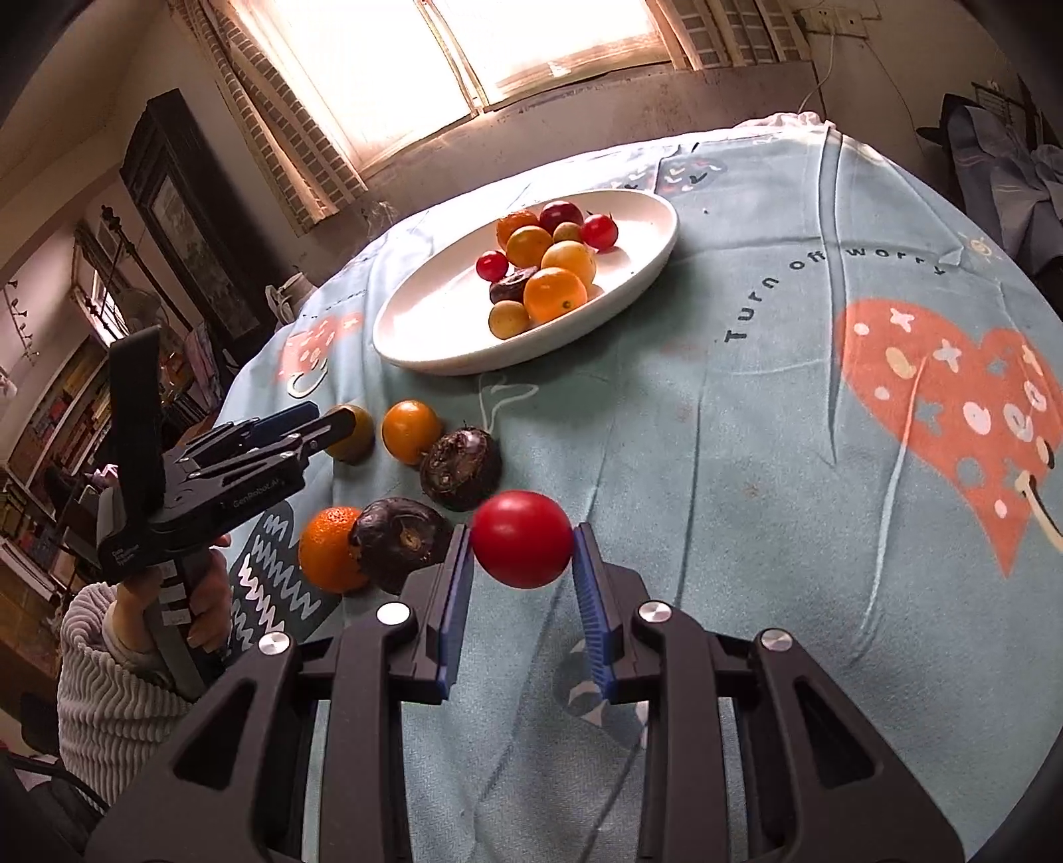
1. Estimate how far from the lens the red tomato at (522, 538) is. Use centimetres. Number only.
10.7
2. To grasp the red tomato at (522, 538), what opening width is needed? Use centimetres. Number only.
2.9
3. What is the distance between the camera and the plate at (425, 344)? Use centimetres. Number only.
31.1
